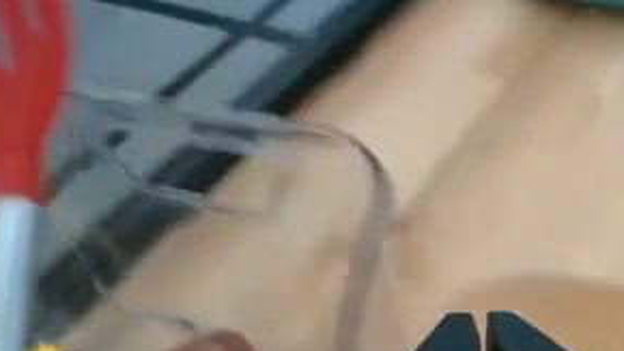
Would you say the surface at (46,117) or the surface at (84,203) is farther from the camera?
The surface at (84,203).
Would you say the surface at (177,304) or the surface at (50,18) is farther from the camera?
The surface at (177,304).
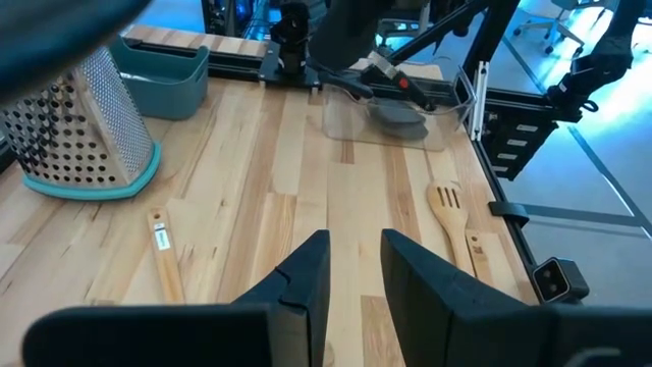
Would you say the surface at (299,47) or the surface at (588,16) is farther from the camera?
The surface at (588,16).
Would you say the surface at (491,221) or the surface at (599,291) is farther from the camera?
The surface at (599,291).
